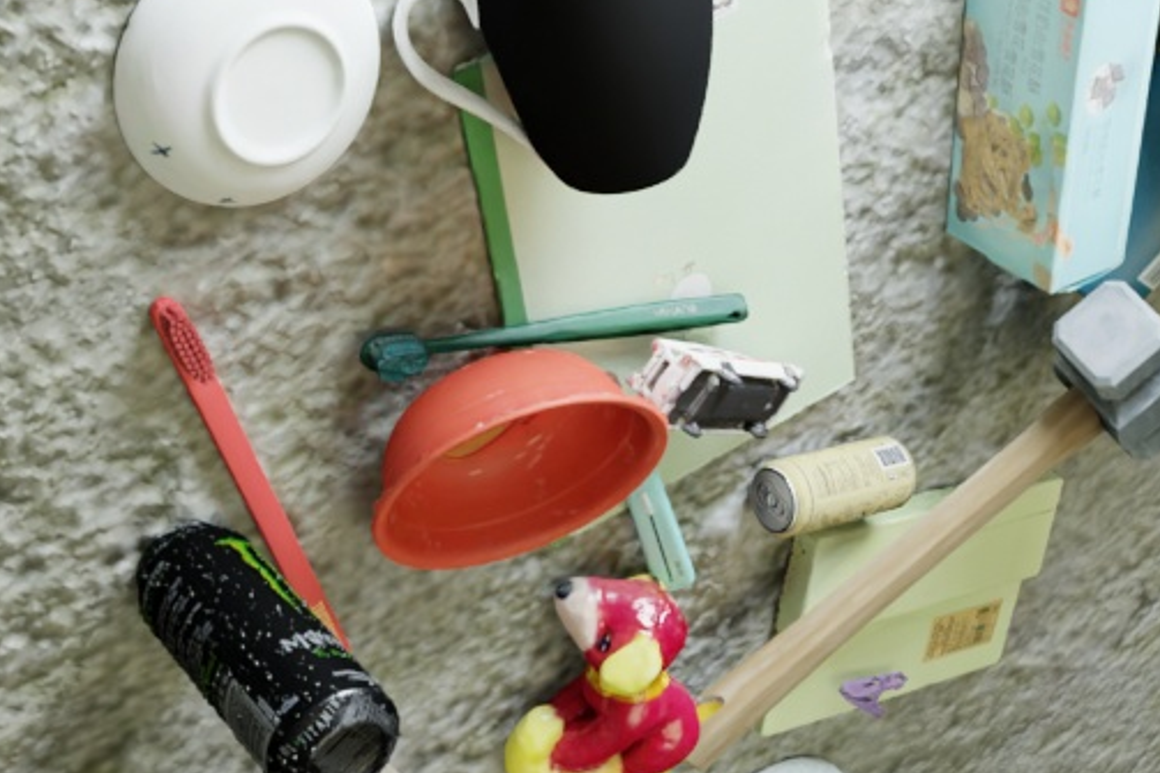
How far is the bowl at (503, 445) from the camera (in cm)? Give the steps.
Edges: (372, 539), (654, 406)
Real span ~ 12.9 cm
Apparent span = sqrt((654 - 372)**2 + (539 - 406)**2) = 312 px
Focal length ~ 2120 px
Depth = focal length * real span / apparent span = 2120 * 12.9 / 312 = 87.7 cm
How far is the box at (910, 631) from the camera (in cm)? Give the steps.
Edges: (761, 734), (1061, 482)
Real span ~ 21.5 cm
Apparent span = sqrt((1061 - 761)**2 + (734 - 482)**2) = 392 px
Depth = focal length * real span / apparent span = 2120 * 21.5 / 392 = 116.3 cm
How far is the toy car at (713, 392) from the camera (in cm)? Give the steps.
Edges: (630, 375), (782, 410)
Real span ~ 7.0 cm
Apparent span = sqrt((782 - 630)**2 + (410 - 375)**2) = 156 px
Depth = focal length * real span / apparent span = 2120 * 7.0 / 156 = 95.1 cm
